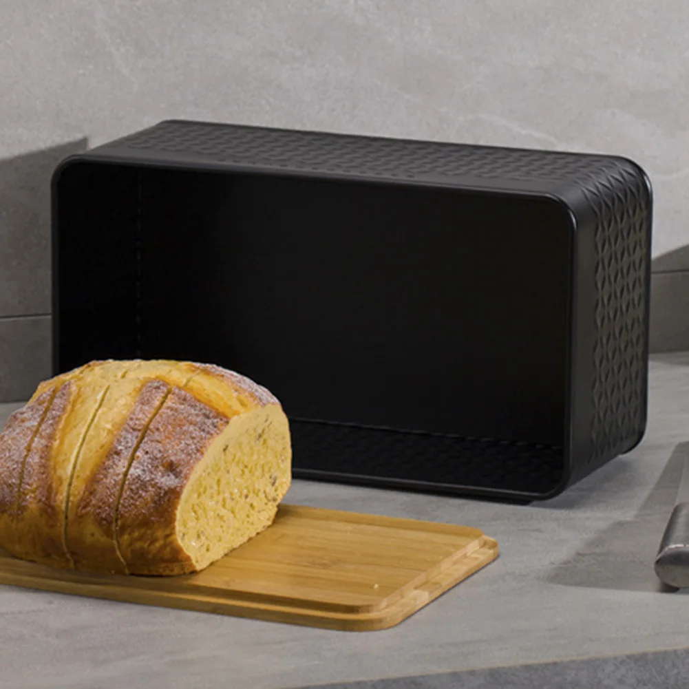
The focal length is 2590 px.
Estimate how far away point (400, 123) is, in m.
1.67
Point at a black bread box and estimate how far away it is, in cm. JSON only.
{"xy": [375, 294], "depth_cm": 156.5}
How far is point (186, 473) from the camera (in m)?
1.23
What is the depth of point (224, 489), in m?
1.27
